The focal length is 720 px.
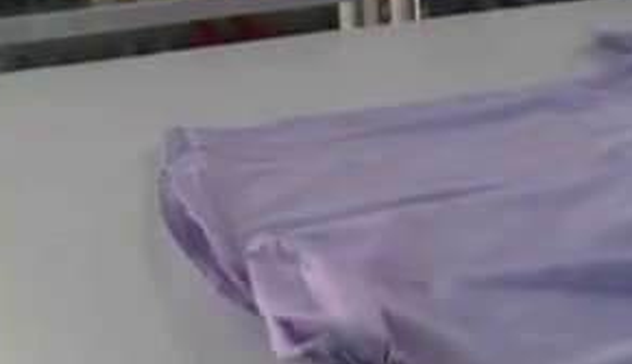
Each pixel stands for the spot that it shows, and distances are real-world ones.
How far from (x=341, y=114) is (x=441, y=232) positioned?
0.177 meters

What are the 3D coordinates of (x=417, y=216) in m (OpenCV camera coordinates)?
(0.048, 0.017, 0.342)

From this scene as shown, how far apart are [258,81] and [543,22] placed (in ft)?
0.876

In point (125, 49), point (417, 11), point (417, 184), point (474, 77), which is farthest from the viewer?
point (125, 49)

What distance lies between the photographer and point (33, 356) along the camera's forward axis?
307mm

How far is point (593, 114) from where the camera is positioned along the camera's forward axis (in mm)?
461

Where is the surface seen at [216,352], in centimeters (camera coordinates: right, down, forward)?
(-4.1, 7.1, 30.0)

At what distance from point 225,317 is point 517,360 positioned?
129 mm

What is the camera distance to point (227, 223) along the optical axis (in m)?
0.361

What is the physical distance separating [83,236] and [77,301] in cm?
5.9

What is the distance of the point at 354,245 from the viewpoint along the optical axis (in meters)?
0.325

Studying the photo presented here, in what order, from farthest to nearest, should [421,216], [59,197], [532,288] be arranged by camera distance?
[59,197] > [421,216] > [532,288]

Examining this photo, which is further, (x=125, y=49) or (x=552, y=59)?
(x=125, y=49)

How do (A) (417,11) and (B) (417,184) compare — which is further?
(A) (417,11)

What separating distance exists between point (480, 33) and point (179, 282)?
15.62 inches

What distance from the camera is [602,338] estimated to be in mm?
268

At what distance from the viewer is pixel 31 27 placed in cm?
111.8

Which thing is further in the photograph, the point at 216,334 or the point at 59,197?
the point at 59,197

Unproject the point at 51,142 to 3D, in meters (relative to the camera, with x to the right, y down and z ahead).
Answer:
(-0.183, -0.027, 0.502)

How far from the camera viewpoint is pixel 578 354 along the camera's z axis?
26.2 cm

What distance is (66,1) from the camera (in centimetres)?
112.9

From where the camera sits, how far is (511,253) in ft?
0.994

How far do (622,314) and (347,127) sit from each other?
0.760 ft
